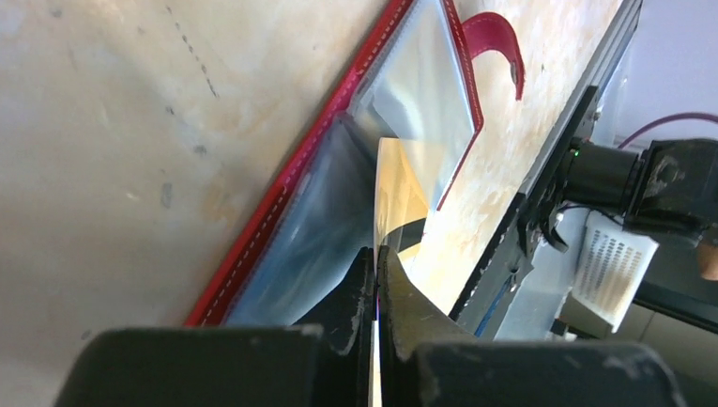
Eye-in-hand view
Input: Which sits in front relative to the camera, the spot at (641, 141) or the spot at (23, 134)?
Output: It looks like the spot at (23, 134) is nearer.
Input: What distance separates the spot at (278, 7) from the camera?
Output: 104 millimeters.
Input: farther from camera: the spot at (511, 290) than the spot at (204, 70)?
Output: Yes.
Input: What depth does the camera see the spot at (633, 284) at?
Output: Somewhere near 699 millimeters.
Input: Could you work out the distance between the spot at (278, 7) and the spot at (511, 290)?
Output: Looks like 348 millimeters.
